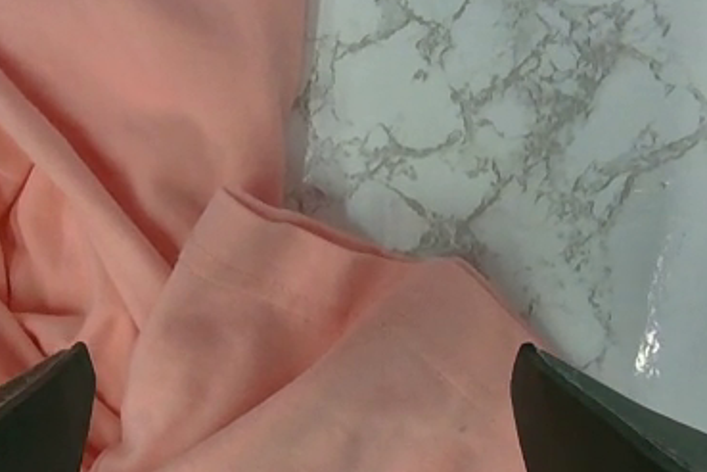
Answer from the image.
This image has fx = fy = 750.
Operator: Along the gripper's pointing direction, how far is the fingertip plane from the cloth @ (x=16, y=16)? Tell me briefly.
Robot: The along-axis distance from the fingertips to the cloth @ (x=16, y=16) works out to 13.1 cm.
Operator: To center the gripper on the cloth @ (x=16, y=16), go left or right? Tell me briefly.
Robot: For alignment with the cloth @ (x=16, y=16), the direction of travel is left.
